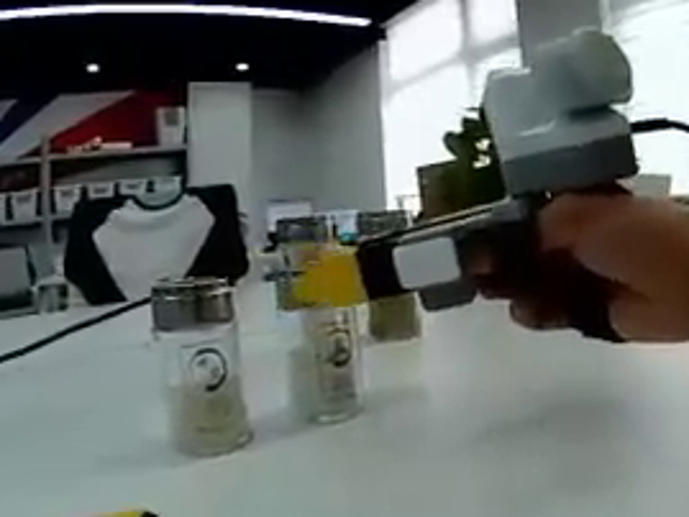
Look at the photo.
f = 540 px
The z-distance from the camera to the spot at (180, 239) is 1.263 metres.
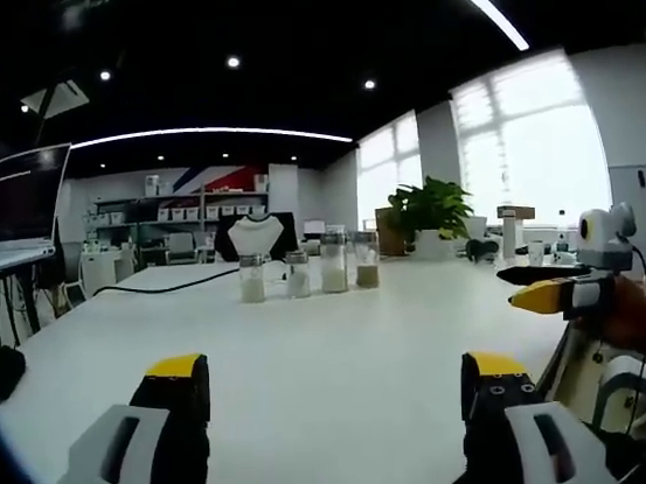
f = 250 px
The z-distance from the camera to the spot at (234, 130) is 3.445 metres.
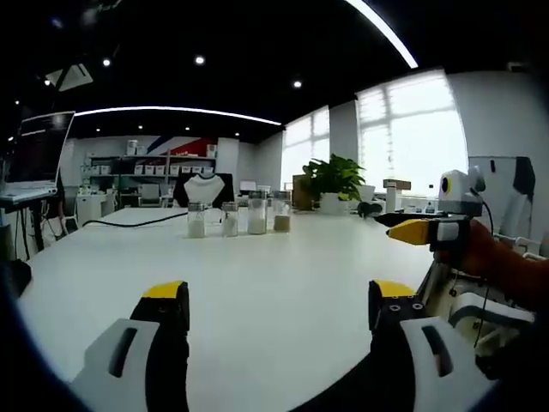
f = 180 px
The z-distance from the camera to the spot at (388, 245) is 0.397 metres.
